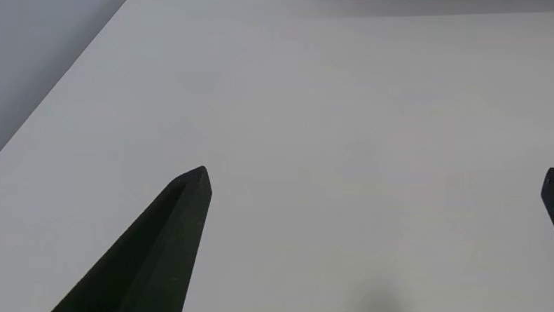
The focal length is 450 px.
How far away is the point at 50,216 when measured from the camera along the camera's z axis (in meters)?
0.266

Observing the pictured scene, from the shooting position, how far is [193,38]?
41.7 cm

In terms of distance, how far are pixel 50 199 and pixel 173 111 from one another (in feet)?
0.321

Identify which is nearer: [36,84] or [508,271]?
[508,271]

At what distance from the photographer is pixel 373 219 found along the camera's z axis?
23.0cm

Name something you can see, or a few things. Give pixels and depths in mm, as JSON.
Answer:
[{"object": "white table", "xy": [349, 111], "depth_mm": 304}]

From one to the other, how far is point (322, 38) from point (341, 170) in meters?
0.168

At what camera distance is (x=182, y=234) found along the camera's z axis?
0.103 metres

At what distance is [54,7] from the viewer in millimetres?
417

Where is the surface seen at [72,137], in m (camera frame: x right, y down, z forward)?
(-0.134, -0.012, 0.324)

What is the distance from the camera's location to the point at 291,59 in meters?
0.367

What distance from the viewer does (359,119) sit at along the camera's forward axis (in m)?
0.296

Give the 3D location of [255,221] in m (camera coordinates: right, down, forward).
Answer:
(-0.011, 0.035, 0.241)

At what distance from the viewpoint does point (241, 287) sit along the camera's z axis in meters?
0.211

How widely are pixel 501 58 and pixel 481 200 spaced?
15.7 cm

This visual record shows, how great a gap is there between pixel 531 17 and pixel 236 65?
258 millimetres

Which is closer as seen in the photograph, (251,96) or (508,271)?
(508,271)
